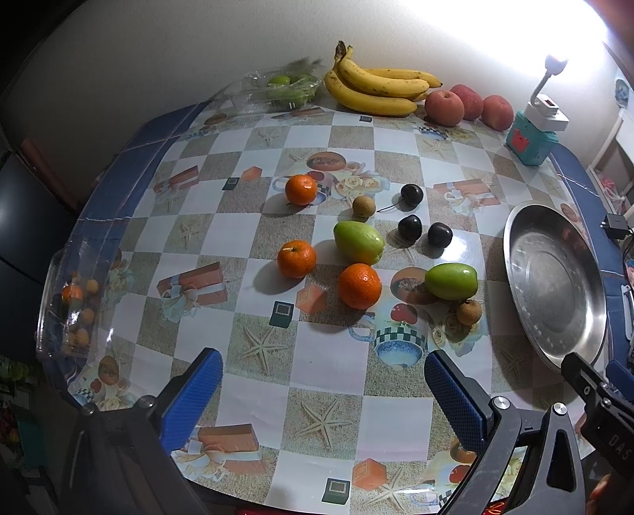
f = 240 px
<question>Between the spot at (188, 116) and the spot at (401, 115), how far is it in metres?</question>
<answer>0.488 m</answer>
<question>Does the spot at (512, 401) sit beyond the 0.3 m mark from the camera? (yes/no)</question>
<answer>No</answer>
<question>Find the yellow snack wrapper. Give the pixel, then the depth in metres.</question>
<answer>Not visible</answer>
<question>Can you see the table? (yes/no)</question>
<answer>Yes</answer>
